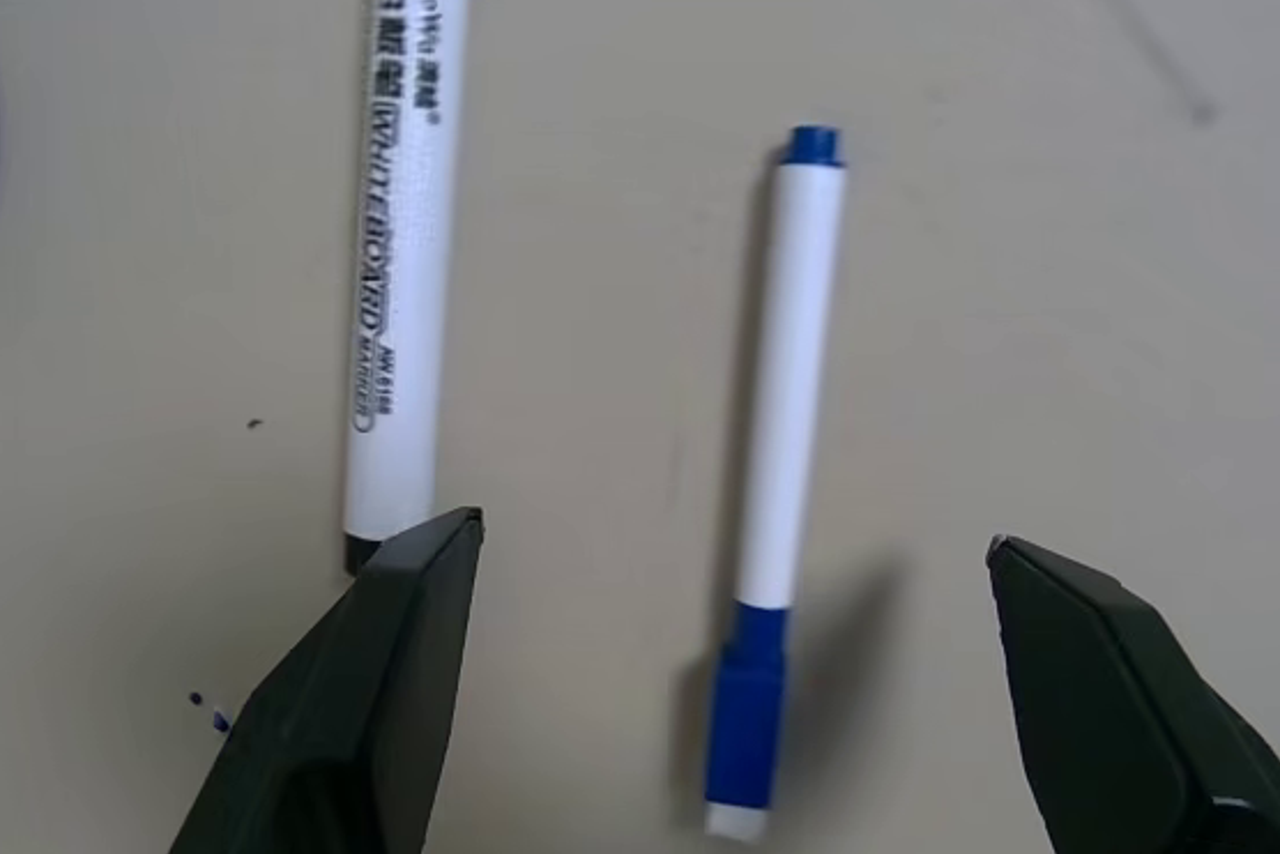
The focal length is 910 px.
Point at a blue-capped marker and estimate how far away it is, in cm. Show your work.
Pixel: (783, 413)
Opposite edges: (732, 839), (814, 126)
Size in pixels = sqrt((814 - 732)^2 + (839 - 126)^2) = 718 px
Real size: about 11.4 cm
Depth = focal length * real size / size in pixels = 910 * 11.4 / 718 = 14.4 cm
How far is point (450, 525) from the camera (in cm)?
11.8
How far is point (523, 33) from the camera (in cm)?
13.3
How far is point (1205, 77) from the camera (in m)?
0.12
